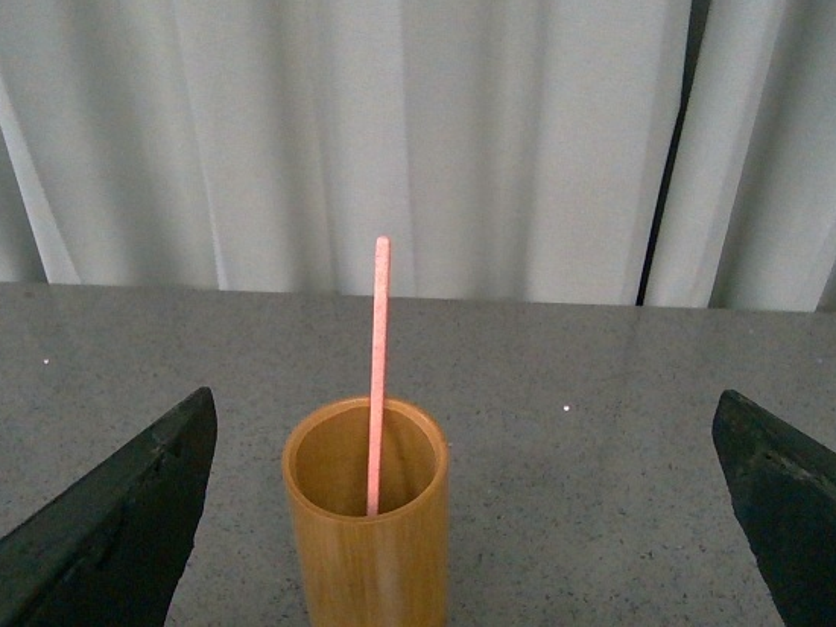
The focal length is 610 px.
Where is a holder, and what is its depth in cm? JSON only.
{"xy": [368, 536], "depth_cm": 26.2}
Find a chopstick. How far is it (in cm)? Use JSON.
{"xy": [377, 369], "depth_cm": 31.4}
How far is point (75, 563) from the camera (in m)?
0.06
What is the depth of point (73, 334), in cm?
60.8
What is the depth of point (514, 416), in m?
0.50
